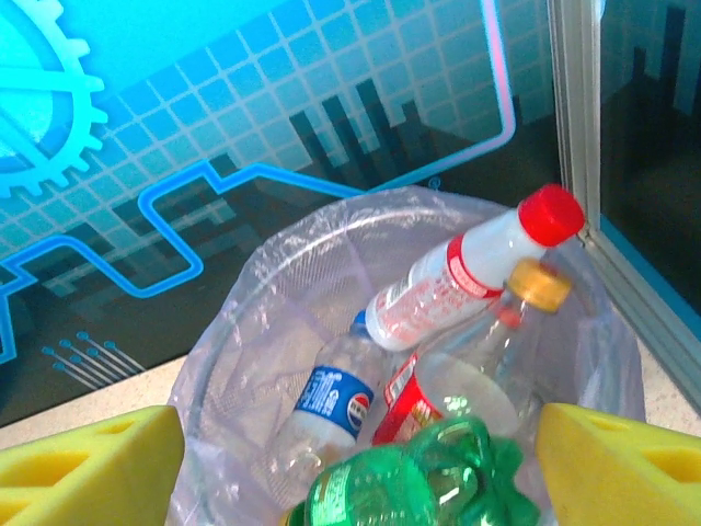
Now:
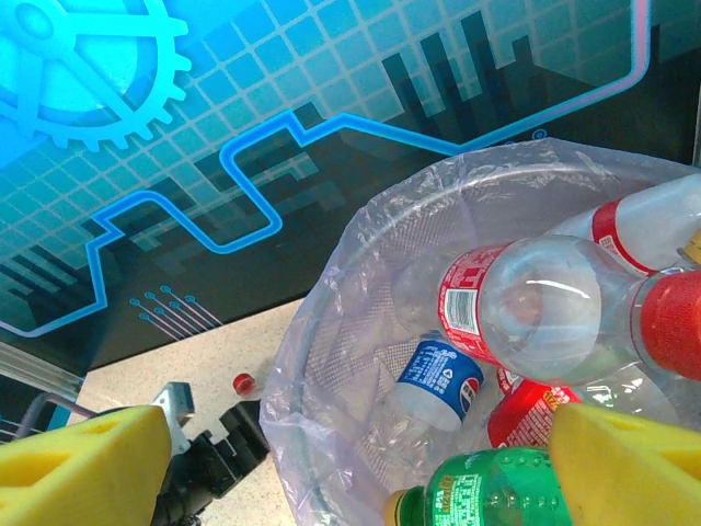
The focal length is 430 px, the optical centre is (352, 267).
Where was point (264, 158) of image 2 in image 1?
[182, 204]
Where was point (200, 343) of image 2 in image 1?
[121, 391]
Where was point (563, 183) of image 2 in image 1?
[427, 224]
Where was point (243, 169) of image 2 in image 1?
[162, 214]
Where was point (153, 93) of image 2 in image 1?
[69, 143]
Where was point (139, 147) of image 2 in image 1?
[54, 193]
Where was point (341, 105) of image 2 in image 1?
[254, 156]
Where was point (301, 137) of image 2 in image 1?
[218, 185]
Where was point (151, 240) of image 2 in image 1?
[67, 285]
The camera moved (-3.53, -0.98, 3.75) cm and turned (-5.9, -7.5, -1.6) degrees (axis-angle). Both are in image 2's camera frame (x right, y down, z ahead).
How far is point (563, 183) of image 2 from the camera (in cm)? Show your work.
Same point in image 1: (427, 224)
Lens distortion: small
Corrected for the turn = (427, 224) rotated by (5.9, 7.5, 1.6) degrees = (490, 179)
Parallax in x = 490 − 563 = -73 px
Pixels from centre = 490 − 352 = 138 px
Depth = (focal length × move right − pixels from centre × move ahead) / parallax = (430 × (-3.53) − 138 × 3.75) / (-73) = (-1517.9 − 517.5) / (-73) = -2035.4 / (-73) = 27.9 cm
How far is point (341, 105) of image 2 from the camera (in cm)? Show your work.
Same point in image 1: (254, 156)
Lens distortion: small
Corrected for the turn = (254, 156) rotated by (5.9, 7.5, 1.6) degrees = (313, 108)
Parallax in x = 313 − 341 = -28 px
Pixels from centre = 313 − 352 = -39 px
Depth = (focal length × move right − pixels from centre × move ahead) / parallax = (430 × (-3.53) − (-39) × 3.75) / (-28) = (-1517.9 − (-146.25)) / (-28) = -1371.65 / (-28) = 49.0 cm
